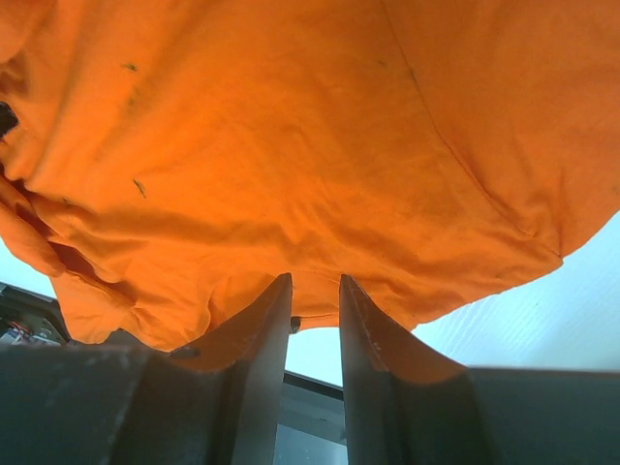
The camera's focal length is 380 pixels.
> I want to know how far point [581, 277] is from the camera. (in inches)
Around 7.4 inches.
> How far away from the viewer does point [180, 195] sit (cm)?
Around 23.3 centimetres.
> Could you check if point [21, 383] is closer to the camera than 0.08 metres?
Yes.
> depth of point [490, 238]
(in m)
Around 0.180 metres.
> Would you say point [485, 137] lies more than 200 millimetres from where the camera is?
No.
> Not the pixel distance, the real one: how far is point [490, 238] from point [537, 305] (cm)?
Around 6.4 centimetres.
